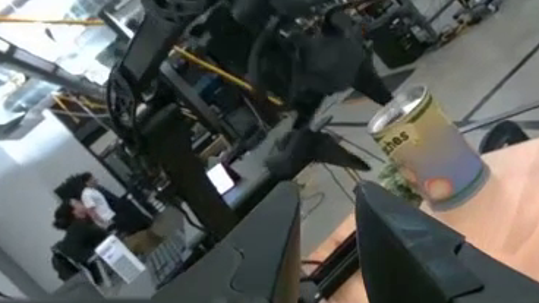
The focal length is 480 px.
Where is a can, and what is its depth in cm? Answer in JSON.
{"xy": [416, 135], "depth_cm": 41.4}
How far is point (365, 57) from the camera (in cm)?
48.3
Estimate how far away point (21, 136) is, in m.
4.31
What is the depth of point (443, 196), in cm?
43.0
